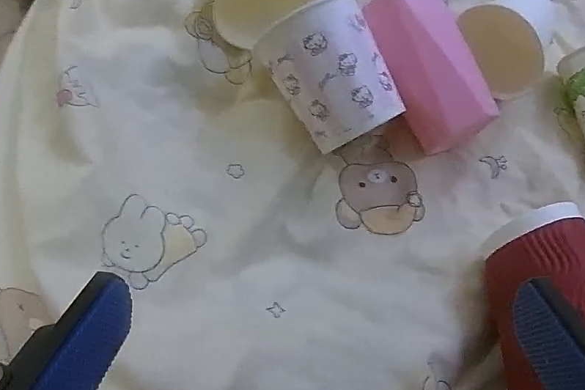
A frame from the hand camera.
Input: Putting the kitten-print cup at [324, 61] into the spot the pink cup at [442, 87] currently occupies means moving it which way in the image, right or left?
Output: right
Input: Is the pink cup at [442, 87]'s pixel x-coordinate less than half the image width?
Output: no
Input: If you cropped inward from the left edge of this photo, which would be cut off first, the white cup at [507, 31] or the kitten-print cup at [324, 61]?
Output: the kitten-print cup
